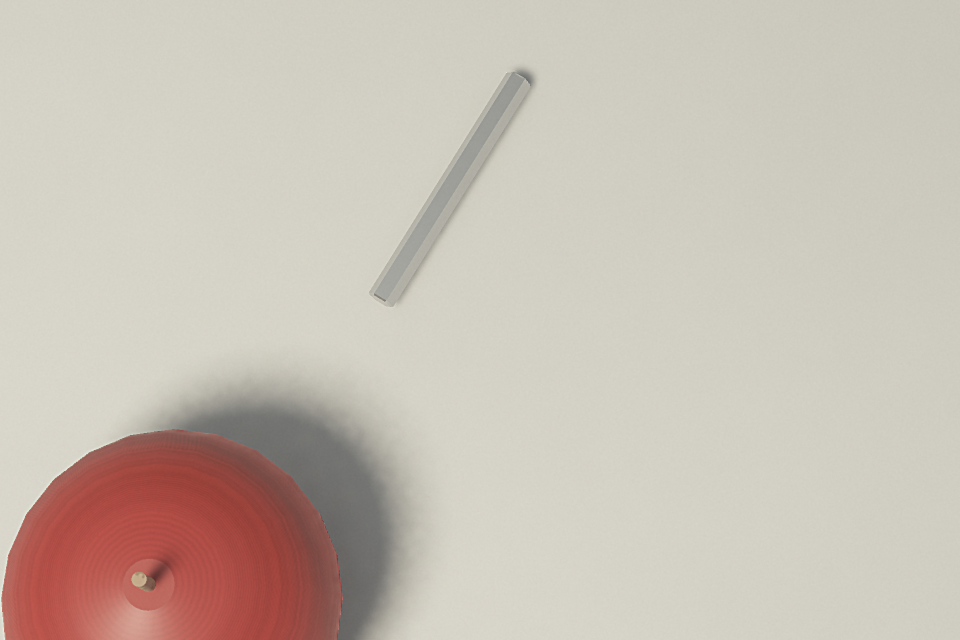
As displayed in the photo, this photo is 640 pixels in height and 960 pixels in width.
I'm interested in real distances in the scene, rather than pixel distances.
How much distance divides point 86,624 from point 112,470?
2.8cm

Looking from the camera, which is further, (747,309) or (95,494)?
(747,309)

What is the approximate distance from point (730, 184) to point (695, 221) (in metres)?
0.01

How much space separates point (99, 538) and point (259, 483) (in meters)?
0.03

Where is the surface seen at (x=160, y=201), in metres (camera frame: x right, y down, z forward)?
(-0.065, -0.024, 0.464)

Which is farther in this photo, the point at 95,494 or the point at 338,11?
the point at 338,11

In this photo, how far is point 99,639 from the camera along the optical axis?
391mm

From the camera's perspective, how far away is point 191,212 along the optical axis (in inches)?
18.24

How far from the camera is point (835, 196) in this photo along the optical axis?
0.46 metres

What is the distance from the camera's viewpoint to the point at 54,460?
1.488ft

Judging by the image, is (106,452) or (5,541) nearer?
(106,452)

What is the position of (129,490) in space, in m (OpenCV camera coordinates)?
(-0.061, 0.030, 0.399)

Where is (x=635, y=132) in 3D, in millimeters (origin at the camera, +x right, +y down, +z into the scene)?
(32, -38, 465)

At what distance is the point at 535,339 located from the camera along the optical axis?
457 millimetres

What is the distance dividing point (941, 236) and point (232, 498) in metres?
0.16

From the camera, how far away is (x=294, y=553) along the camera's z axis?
1.319 feet

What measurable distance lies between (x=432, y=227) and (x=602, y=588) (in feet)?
0.26

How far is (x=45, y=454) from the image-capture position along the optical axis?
1.489 ft

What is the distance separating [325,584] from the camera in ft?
1.34

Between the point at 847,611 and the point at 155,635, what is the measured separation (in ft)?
0.46

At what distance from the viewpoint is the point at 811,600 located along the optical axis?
0.45 meters
